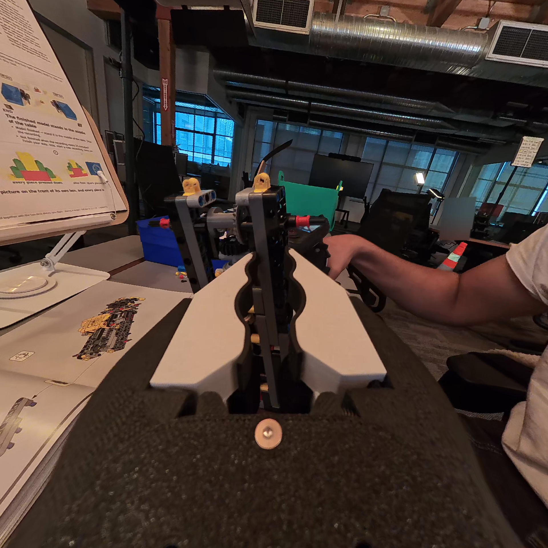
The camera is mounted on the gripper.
(1) Estimate, in the real 3D scene, the distance from point <490, 505> to point <190, 402>. Report lengths in m.
Solution: 0.066 m
(2) Which object, point <62, 242> or point <190, 402>, has more distance to the camera?
Solution: Point <62, 242>
(3) Between point <490, 505> and point <342, 258>, what's closest to the camera?
Solution: Point <490, 505>
